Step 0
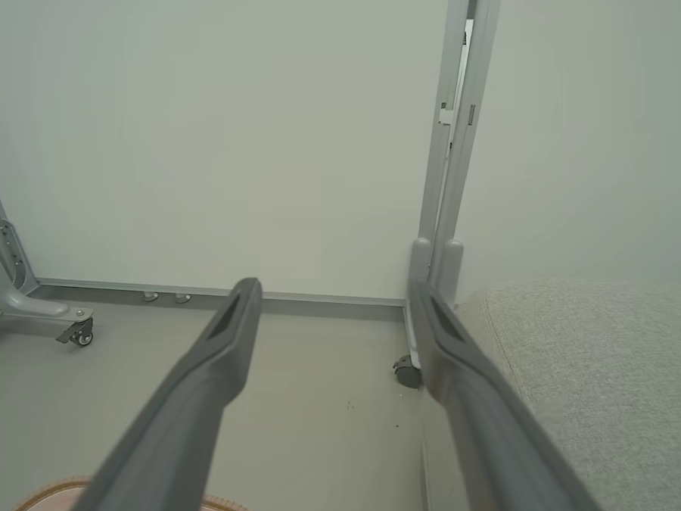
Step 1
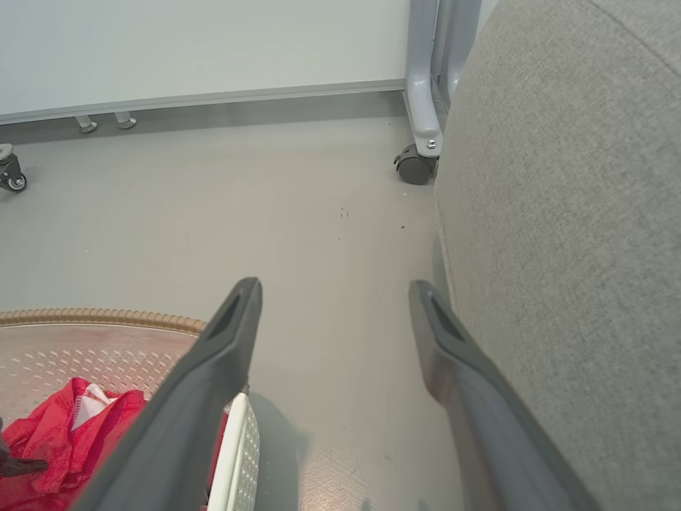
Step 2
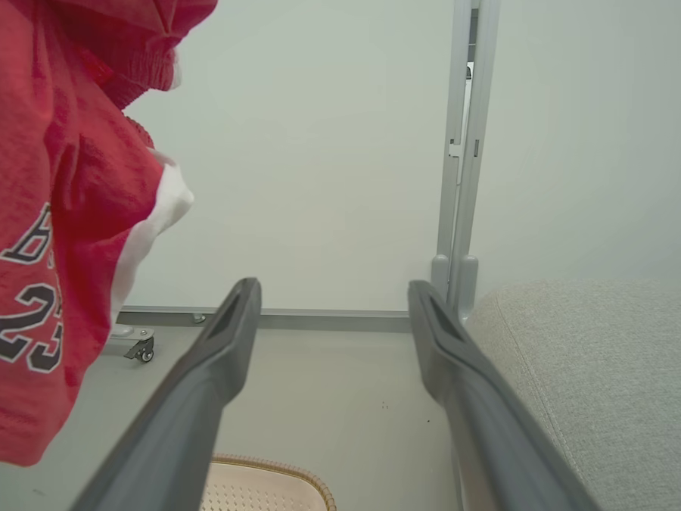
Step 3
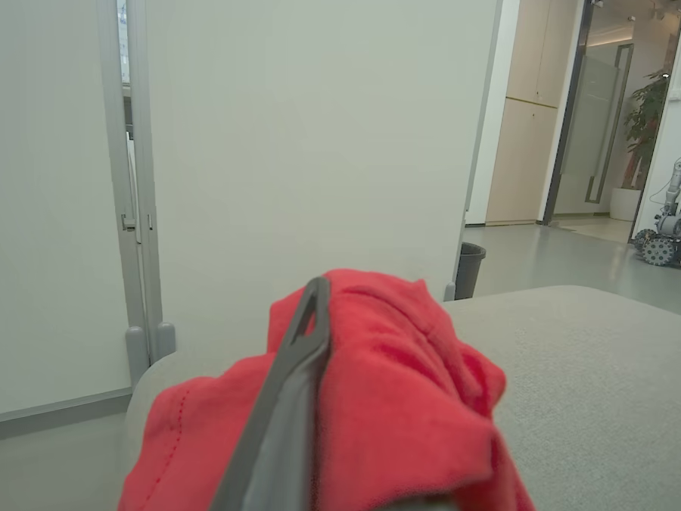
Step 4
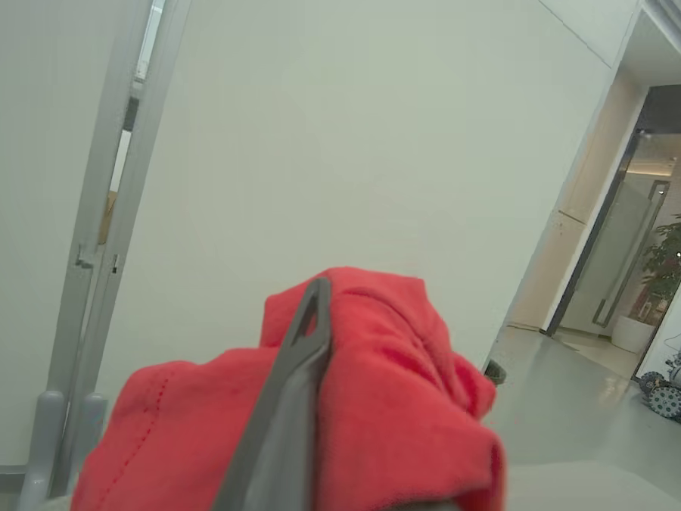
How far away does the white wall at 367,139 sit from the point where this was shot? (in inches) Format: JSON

{"result_in": 28.9}

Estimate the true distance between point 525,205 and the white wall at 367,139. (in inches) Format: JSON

{"result_in": 19.8}

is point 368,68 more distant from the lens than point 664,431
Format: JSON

{"result": false}

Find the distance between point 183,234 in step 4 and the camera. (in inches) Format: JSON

{"result_in": 24.7}

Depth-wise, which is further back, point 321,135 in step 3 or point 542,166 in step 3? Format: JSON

{"result": "point 542,166 in step 3"}

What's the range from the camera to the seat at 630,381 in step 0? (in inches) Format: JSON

{"result_in": 11.4}

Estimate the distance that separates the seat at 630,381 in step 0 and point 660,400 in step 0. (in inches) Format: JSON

{"result_in": 0.9}

